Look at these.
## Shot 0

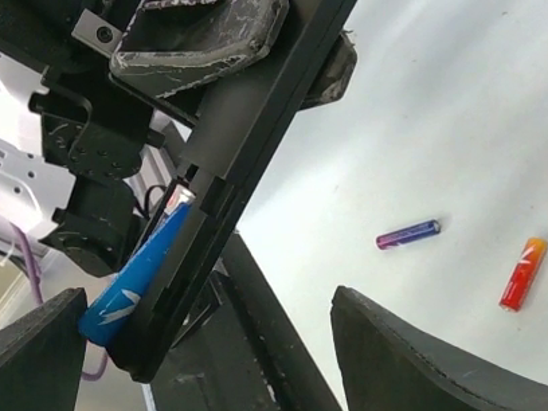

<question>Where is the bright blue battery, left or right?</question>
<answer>left</answer>
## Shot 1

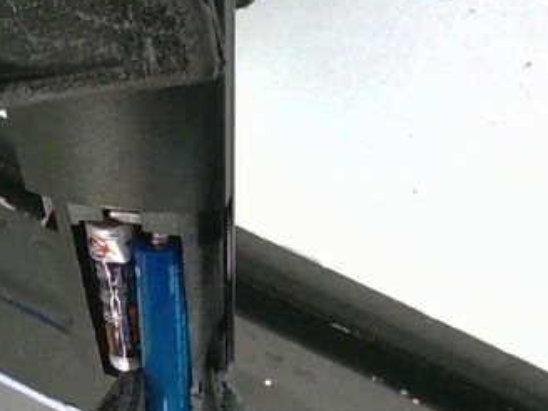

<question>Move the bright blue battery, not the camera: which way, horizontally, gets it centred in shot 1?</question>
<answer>right</answer>
